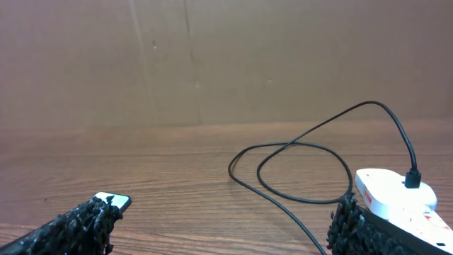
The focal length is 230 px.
- Question for the scene: gripper goes 34 centimeters ahead in its facing direction — is the black plug still beyond it? True or false?
= false
- The black plug sits on which side of the fingers, left or right?
= right
